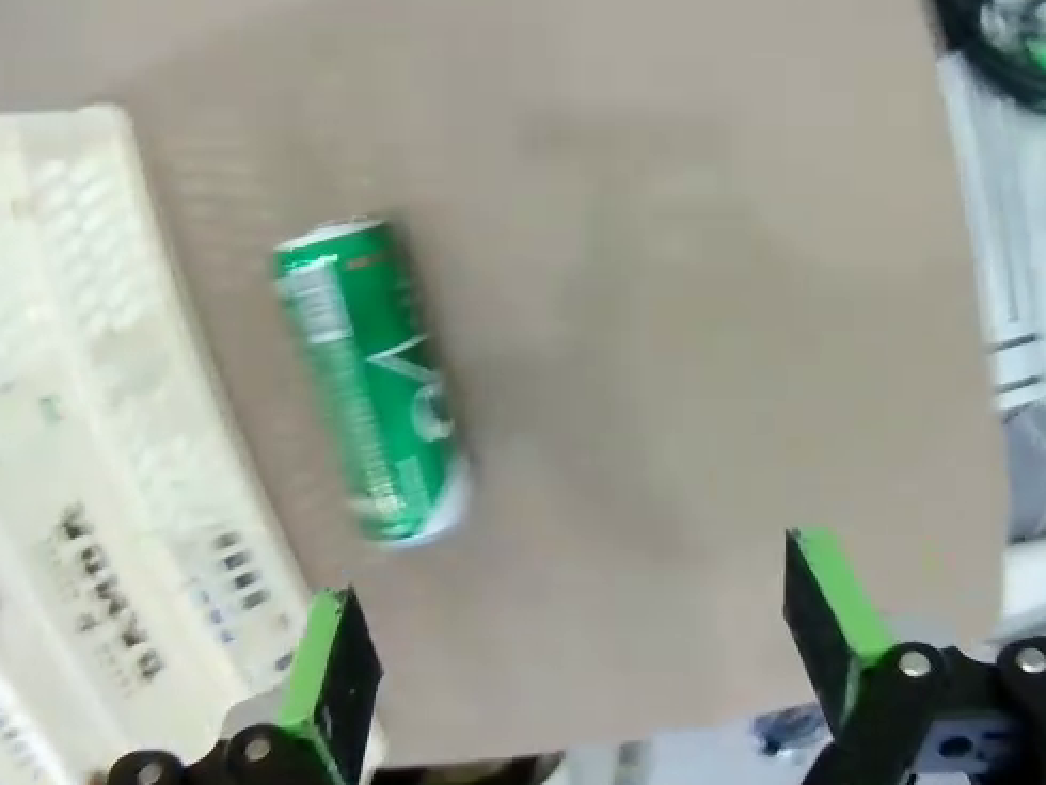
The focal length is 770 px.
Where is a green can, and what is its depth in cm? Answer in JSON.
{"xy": [344, 282], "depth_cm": 27.5}
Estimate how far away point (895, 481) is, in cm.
32.8
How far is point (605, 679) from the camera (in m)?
0.37
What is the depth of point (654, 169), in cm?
29.8
